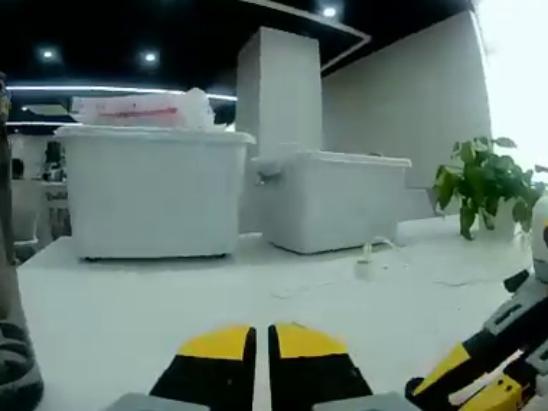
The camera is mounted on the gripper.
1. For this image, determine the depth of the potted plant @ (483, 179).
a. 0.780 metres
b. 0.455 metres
a. 0.780 metres
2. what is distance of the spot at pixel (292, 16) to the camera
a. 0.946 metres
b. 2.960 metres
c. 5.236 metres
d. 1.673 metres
b. 2.960 metres
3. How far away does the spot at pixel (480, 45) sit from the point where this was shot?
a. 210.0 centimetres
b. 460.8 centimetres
a. 210.0 centimetres
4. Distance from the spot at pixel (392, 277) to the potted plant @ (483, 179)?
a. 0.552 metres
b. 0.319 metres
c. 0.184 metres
a. 0.552 metres
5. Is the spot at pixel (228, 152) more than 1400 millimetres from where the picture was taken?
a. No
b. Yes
a. No
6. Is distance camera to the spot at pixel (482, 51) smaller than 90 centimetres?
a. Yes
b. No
b. No
